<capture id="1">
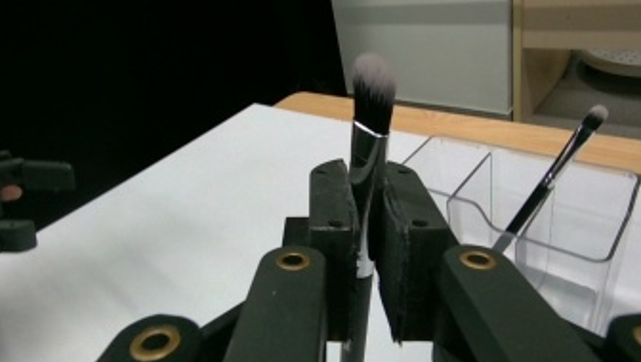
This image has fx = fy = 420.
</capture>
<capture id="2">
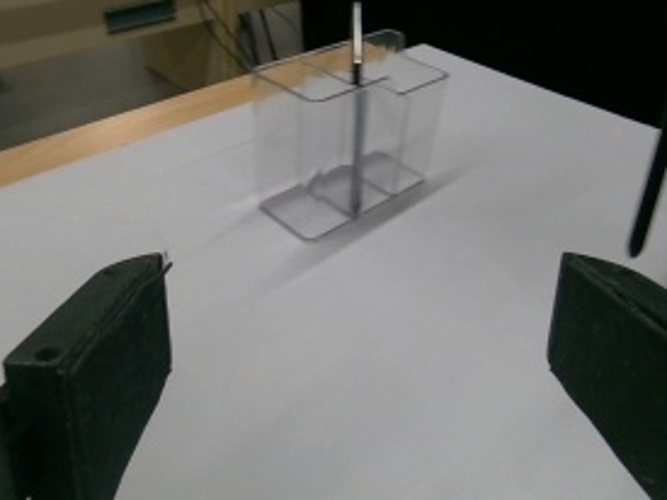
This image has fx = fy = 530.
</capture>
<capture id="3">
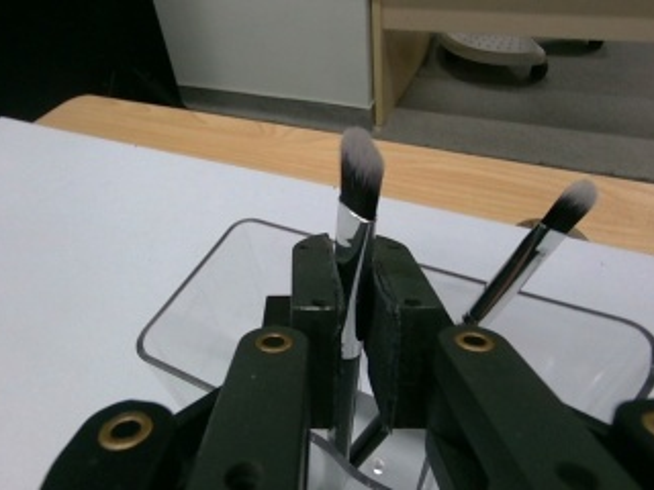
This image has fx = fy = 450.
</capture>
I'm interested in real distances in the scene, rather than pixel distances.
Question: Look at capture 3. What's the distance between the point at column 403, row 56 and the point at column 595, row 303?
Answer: I'd say 1.49 m.

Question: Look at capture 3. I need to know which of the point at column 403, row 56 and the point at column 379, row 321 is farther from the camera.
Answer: It's the point at column 403, row 56.

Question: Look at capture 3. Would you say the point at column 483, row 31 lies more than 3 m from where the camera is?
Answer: no

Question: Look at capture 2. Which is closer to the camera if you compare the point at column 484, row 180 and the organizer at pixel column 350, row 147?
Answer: Looks like the organizer at pixel column 350, row 147.

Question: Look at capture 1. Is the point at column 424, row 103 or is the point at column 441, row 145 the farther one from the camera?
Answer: That would be the point at column 424, row 103.

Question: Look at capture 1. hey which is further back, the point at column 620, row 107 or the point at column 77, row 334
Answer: The point at column 620, row 107 is more distant.

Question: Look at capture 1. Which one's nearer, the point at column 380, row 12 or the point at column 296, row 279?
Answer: Looks like the point at column 296, row 279.

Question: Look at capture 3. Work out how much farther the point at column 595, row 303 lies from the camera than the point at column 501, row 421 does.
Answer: The point at column 595, row 303 is 0.18 m farther back.

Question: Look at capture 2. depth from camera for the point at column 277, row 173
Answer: 0.34 m, roughly.

